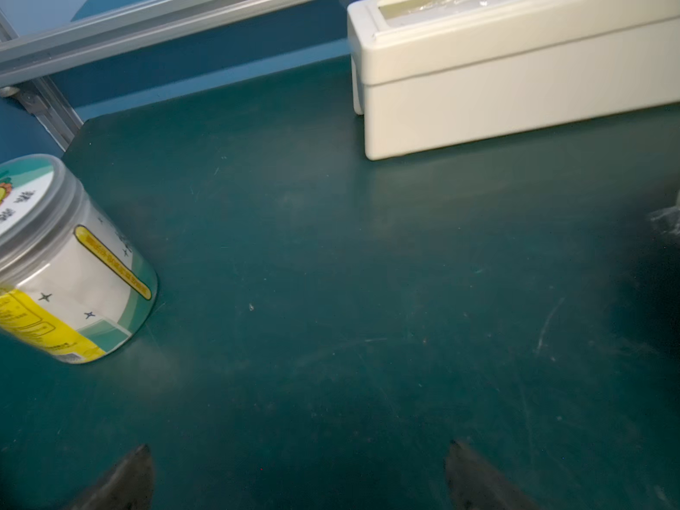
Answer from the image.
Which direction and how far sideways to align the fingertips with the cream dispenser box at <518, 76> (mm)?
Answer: For the cream dispenser box at <518, 76>: 138 millimetres right.
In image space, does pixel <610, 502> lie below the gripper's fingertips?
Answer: Yes.
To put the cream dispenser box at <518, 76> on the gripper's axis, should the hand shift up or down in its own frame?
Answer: In the gripper frame, pointing straight at the cream dispenser box at <518, 76> requires the gripper to move up.
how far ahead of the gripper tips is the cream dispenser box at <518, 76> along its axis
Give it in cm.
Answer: Around 15.3 centimetres forward.
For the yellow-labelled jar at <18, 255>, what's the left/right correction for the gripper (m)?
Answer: For the yellow-labelled jar at <18, 255>: 0.125 metres left.
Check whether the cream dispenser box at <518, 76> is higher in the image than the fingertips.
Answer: Yes.
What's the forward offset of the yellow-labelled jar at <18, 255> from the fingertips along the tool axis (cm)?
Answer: Close to 5.6 centimetres.
